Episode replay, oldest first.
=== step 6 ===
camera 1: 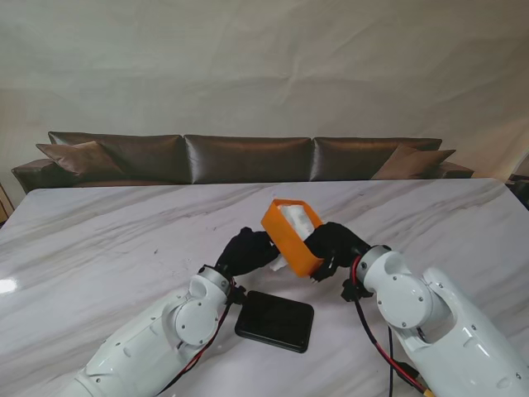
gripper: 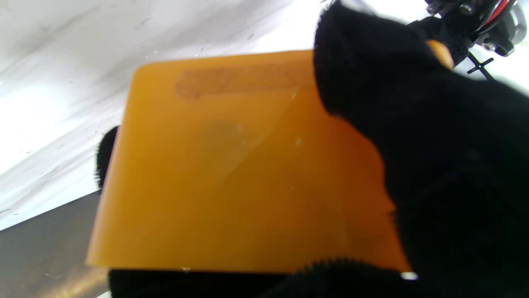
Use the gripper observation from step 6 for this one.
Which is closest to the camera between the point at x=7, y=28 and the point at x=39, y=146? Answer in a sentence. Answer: The point at x=7, y=28 is the nearer one.
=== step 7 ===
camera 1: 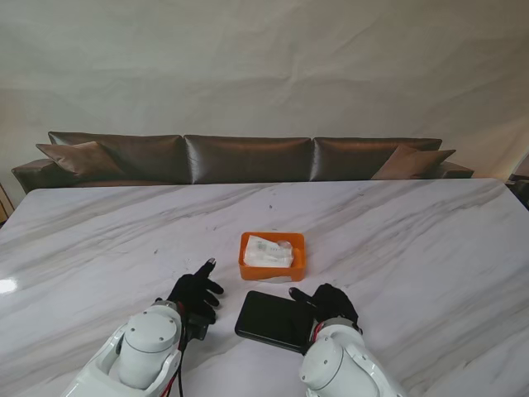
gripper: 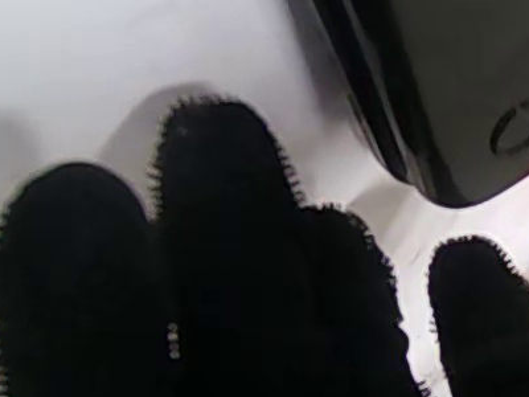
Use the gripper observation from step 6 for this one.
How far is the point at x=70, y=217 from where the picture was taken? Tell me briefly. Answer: Somewhere near 409 mm.
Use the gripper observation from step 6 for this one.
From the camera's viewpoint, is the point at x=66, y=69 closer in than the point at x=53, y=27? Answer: Nope
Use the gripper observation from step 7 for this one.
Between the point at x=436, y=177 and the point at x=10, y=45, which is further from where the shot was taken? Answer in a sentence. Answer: The point at x=436, y=177 lies farther out.
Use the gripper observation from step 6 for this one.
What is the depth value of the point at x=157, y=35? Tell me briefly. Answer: 215 mm or so.
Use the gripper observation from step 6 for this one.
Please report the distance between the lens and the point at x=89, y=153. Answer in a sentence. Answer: I'd say 320 mm.
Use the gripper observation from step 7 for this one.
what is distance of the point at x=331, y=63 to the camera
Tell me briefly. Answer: 125 mm or so.
